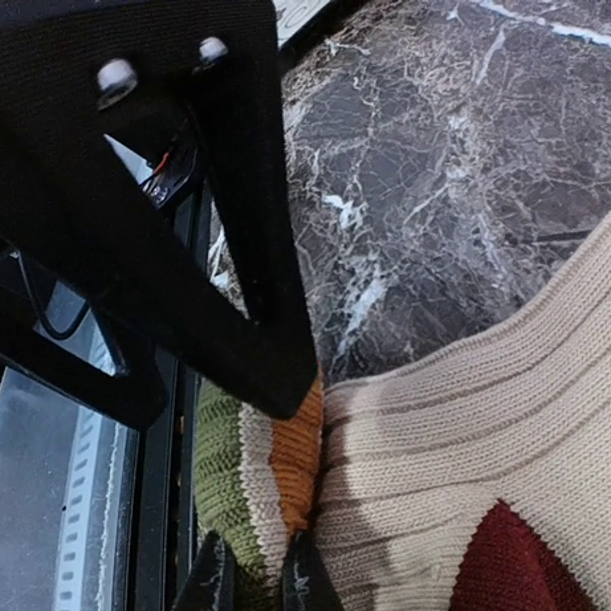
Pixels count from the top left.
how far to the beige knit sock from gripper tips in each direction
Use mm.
59 mm to the right; 38 mm up; 2 mm back

